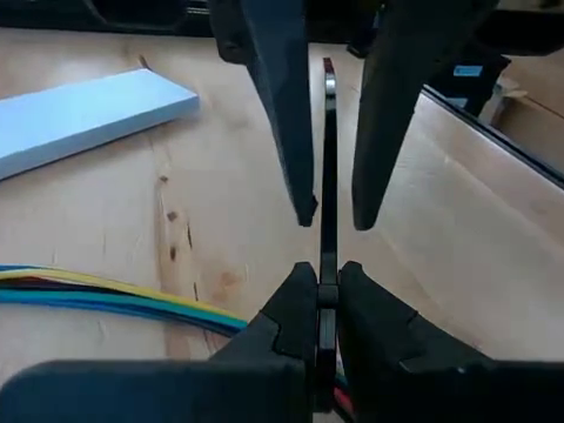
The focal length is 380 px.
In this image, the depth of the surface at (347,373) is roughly 83 mm.
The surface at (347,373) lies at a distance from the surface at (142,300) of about 72 mm.
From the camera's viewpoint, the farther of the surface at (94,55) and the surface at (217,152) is the surface at (94,55).
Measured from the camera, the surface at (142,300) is 124 mm away.
